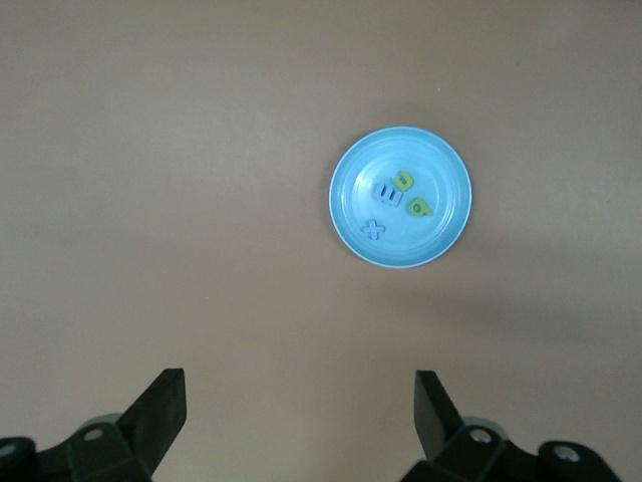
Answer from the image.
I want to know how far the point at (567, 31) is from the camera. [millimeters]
The camera is 523 mm from the point at (567, 31).
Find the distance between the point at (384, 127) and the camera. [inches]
Its depth is about 22.3 in.
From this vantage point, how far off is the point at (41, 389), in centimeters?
That's 69.4 cm.
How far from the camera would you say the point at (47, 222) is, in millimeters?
I'd estimate 648 mm.
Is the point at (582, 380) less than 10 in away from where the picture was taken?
Nope.
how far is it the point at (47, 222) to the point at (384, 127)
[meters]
0.575 m
